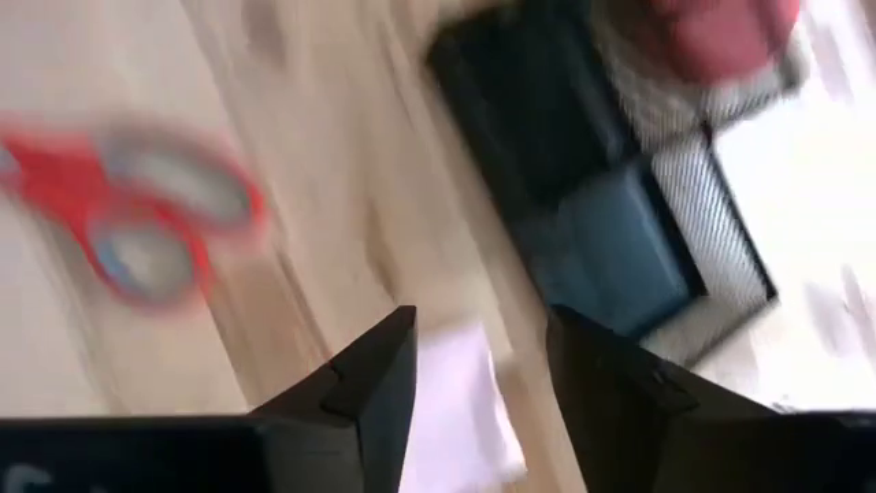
[INFO] the scissors at <141, 189> axial distance ahead of gripper (m): 0.085
[INFO] the scissors at <141, 189> left-right relation to gripper: left
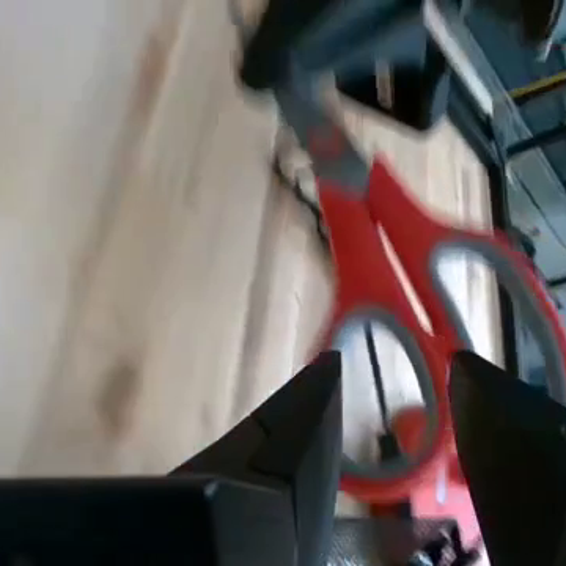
[INFO] the red-handled scissors at <367, 203> axial distance ahead of gripper (m): 0.089
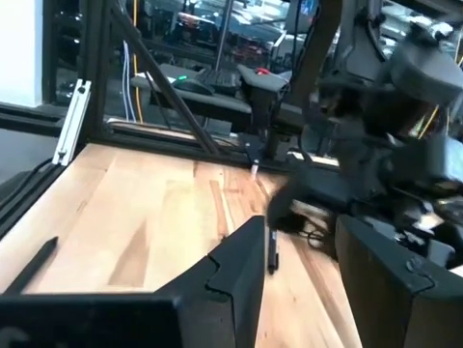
[INFO] the pen at <274, 256> axial distance ahead of gripper (m): 0.226
